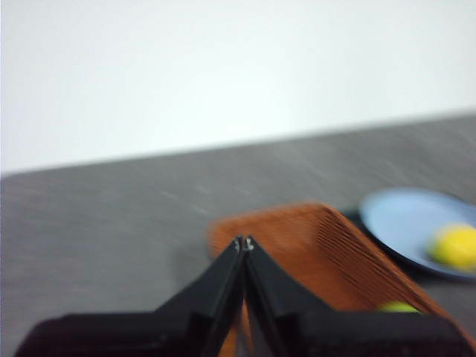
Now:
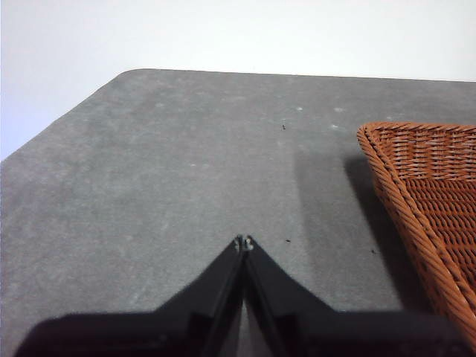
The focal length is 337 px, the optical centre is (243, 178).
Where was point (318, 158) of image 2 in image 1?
[186, 247]
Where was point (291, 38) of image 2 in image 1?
[150, 124]
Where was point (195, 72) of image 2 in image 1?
[63, 168]
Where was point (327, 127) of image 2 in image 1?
[192, 210]
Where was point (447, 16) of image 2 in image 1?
[271, 88]
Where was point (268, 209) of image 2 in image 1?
hidden
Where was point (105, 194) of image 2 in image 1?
out of view
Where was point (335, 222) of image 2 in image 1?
hidden
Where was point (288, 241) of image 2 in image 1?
hidden
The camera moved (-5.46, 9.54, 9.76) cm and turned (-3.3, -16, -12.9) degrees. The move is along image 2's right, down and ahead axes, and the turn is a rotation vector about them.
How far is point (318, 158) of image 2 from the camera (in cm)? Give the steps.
Match in image 1: (186, 247)
Lens distortion: small
With the camera's turn undone = (186, 247) rotated by (3.3, 16, 12.9) degrees = (269, 223)
Disparity in y = 223 - 158 = 65 px
Pixels from centre = 223 - 178 = 45 px
Depth = (focal length * move down - pixels from centre * move ahead) / disparity = (337 * 9.54 - 45 * 9.76) / 65 = (3214.98 - 439.2) / 65 = 2775.78 / 65 = 42.7 cm
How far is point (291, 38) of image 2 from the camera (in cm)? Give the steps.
Match in image 1: (150, 124)
Lens distortion: small
With the camera's turn undone = (150, 124) rotated by (3.3, 16, 12.9) degrees = (261, 97)
Disparity in y = 97 - 38 = 59 px
Pixels from centre = 97 - 178 = -81 px
Depth = (focal length * move down - pixels from centre * move ahead) / disparity = (337 * 9.54 - (-81) * 9.76) / 59 = (3214.98 - (-790.56)) / 59 = 4005.54 / 59 = 67.9 cm
